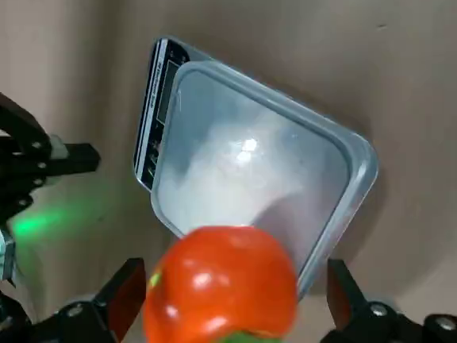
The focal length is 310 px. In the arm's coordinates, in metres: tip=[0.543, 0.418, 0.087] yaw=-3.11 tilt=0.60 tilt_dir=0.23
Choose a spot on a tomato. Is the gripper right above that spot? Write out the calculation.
Tomato: at (217, 287)
Where the gripper would land: (238, 261)
Gap right in the picture ≈ -0.001 m
Gap up in the picture ≈ -0.006 m
Picture right, in the arm's axes = (cos(yaw), sin(yaw)) = (cos(-3.11), sin(-3.11)) = (-1.000, -0.032)
Picture up, in the arm's axes = (-sin(yaw), cos(yaw)) = (0.032, -1.000)
Move = gap right * picture right + gap up * picture up = -0.001 * (-1.000, -0.032) + (-0.006) * (0.032, -1.000) = (0.001, 0.006) m
New position = tip + move = (0.543, 0.418) + (0.001, 0.006) = (0.544, 0.424) m
Distance to move = sqrt(0.001^2 + 0.006^2) = 0.006 m
Lined up (within 0.02 m)? 0.006 < 0.02, so yes
